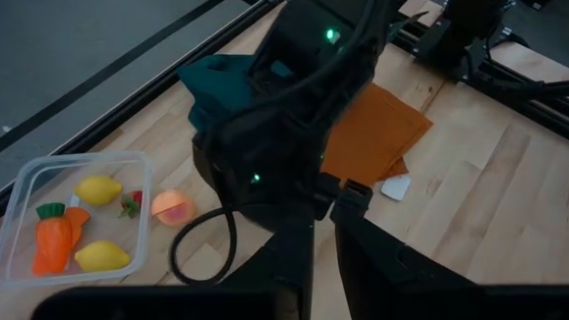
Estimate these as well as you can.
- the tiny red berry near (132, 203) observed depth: 469 millimetres
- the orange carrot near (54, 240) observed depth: 419 millimetres
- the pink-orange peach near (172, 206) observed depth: 439 millimetres
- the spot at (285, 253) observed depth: 70 millimetres
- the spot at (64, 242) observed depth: 423 millimetres
